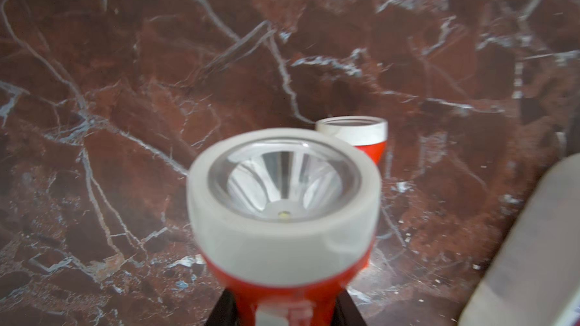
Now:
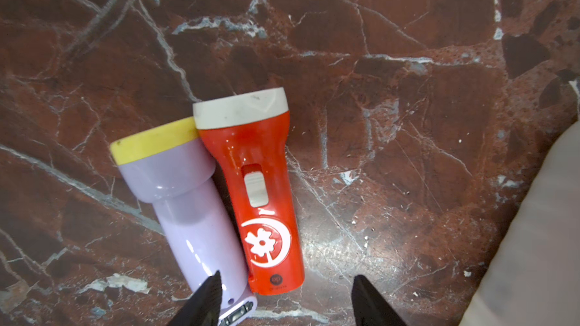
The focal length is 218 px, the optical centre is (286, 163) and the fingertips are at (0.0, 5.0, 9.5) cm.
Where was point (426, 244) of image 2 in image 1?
[450, 242]
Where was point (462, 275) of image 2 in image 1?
[472, 268]
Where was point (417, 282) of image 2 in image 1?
[440, 272]
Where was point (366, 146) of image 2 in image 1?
[419, 164]
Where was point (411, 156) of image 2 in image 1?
[449, 174]
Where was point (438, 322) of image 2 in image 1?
[451, 304]
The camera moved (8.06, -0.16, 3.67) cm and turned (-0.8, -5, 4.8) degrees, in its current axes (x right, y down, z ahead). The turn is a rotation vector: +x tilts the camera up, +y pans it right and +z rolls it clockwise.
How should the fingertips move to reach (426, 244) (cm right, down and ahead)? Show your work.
Same point in image 1: (450, 242)
Lens distortion: small
With the camera's turn undone = (450, 242) rotated by (0.8, 5, -4.8) degrees = (488, 229)
Shift in x = 488 − 426 = 62 px
Pixels from centre = 488 − 286 = 202 px
Depth = (focal length × move right − pixels from centre × move ahead) ÷ shift = (218 × 8.06 − 202 × 3.67) ÷ 62 = (1757.08 − 741.34) ÷ 62 = 1015.74 ÷ 62 = 16.4 cm
Right of the camera ≈ 10.5 cm
Down from the camera ≈ 5.8 cm
Offset = (right, down, depth) − fingertips = (10.5, 5.8, 16.4) − (0.0, 5.0, 9.5) = (10.5, 0.8, 6.9) cm
Between the fingers? no
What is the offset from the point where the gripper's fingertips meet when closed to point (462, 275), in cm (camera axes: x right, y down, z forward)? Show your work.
Same point in image 1: (472, 268)
Lens distortion: small
With the camera's turn undone = (472, 268) rotated by (0.8, 5, -4.8) degrees = (515, 255)
Shift in x = 515 − 462 = 53 px
Pixels from centre = 515 − 286 = 229 px
Depth = (focal length × move right − pixels from centre × move ahead) ÷ shift = (218 × 8.06 − 229 × 3.67) ÷ 53 = (1757.08 − 840.43) ÷ 53 = 916.65 ÷ 53 = 17.3 cm
Right of the camera ≈ 14.0 cm
Down from the camera ≈ 8.4 cm
Offset = (right, down, depth) − fingertips = (14.0, 8.4, 17.3) − (0.0, 5.0, 9.5) = (14.0, 3.4, 7.8) cm
Between the fingers? no
